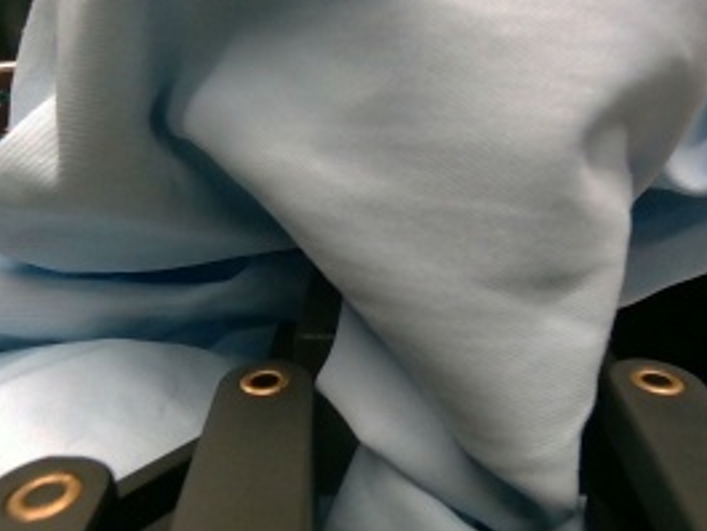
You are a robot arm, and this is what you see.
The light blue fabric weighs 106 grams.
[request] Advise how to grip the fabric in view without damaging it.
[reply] Pinch a raised fold gently and lift slowly so that it doesn't snag or tear.
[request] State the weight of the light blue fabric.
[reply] The light blue fabric weighs 106 grams.
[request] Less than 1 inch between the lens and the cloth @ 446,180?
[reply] No
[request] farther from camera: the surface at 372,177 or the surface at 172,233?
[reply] That's the surface at 172,233.
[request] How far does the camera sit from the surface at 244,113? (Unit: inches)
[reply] Approximately 2.7 inches.
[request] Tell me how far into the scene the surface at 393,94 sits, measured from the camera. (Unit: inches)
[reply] 2.5 inches.
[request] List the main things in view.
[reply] Pale blue fabric, dark gripper fingers with brass-coloured rings
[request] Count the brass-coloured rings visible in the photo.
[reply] Three
